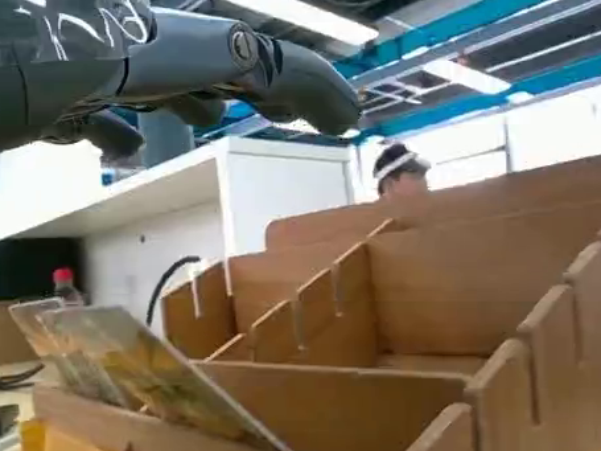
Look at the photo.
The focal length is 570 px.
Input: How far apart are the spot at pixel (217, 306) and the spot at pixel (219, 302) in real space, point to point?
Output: It's about 3 mm.
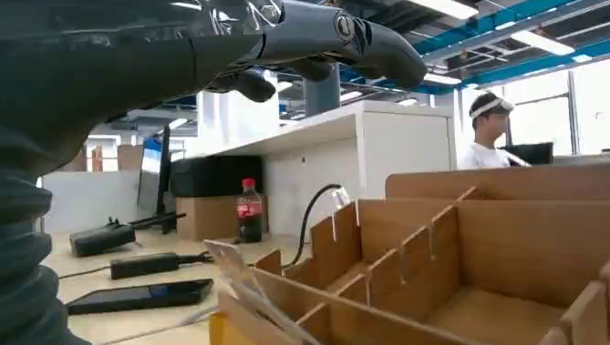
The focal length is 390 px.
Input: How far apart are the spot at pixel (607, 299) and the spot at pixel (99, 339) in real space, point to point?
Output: It's about 408 mm.
